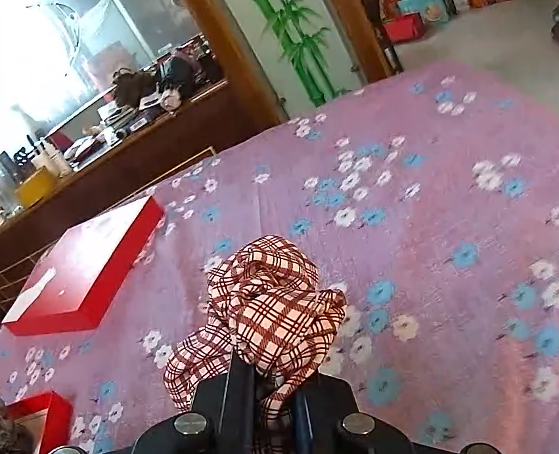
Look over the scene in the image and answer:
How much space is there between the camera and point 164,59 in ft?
2.823

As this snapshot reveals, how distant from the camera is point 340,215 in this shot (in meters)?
0.404

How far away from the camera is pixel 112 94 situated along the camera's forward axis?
83.3 cm

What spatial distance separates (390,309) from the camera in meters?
0.284

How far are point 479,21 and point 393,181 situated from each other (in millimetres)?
3513

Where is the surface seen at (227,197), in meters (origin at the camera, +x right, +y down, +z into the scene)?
(-0.072, -0.041, 0.555)

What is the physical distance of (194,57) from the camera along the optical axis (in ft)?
2.706

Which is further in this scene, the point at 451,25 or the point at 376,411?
the point at 451,25

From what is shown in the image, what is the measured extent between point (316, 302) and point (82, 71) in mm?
1012

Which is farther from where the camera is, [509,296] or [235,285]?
[509,296]

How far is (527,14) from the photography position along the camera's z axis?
2652 millimetres

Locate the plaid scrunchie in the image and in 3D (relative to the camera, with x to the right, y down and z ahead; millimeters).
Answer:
(272, 312), at (-2, 23, 106)

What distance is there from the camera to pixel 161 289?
0.449 metres

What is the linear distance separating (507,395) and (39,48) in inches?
45.16

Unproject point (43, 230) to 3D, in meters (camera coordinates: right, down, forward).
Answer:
(-0.607, 0.005, 0.911)

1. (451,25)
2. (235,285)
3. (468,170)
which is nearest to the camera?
(235,285)

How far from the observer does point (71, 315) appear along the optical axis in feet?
1.468

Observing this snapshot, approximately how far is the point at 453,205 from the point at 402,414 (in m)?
0.196
